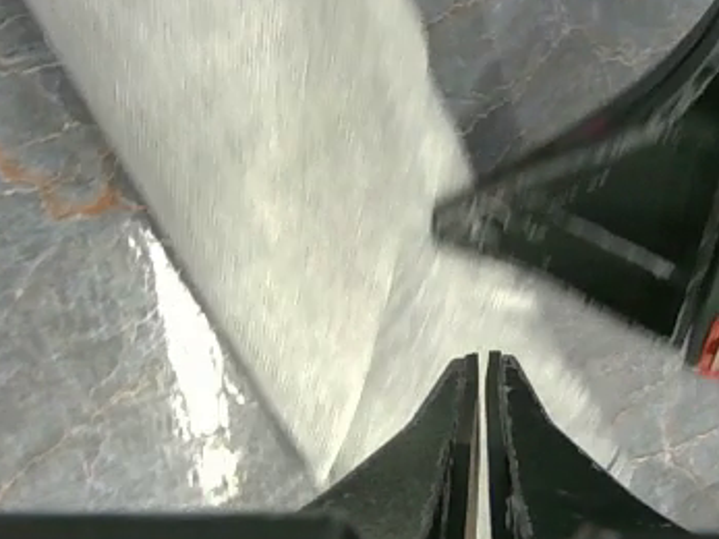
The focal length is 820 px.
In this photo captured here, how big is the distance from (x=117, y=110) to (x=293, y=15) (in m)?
0.049

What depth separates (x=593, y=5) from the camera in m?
0.264

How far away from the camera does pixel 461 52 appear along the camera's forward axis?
24.5 centimetres

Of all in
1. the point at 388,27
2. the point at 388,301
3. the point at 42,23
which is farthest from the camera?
the point at 388,301

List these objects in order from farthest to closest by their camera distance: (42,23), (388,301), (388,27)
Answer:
(388,301) → (388,27) → (42,23)

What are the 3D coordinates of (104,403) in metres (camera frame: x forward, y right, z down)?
(0.222, -0.065, 0.035)

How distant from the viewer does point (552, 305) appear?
29.1cm

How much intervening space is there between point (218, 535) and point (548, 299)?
0.264 meters

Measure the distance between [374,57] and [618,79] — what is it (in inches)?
3.97

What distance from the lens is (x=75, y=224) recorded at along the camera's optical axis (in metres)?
0.207

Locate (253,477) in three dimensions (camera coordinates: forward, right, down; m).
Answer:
(0.250, -0.031, 0.062)

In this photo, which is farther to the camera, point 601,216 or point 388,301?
point 388,301

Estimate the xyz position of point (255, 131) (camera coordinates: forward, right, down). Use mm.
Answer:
(215, -26, -35)

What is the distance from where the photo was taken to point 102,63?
0.652ft

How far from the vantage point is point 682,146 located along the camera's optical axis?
0.623ft

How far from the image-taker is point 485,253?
0.784 feet

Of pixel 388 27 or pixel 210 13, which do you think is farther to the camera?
pixel 388 27

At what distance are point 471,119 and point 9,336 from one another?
14.1cm

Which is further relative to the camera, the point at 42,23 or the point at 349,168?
the point at 349,168

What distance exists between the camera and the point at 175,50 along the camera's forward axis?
20.1cm

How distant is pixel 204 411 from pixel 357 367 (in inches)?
1.90

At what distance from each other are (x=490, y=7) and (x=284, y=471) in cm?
15.5

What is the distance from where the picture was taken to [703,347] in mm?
198
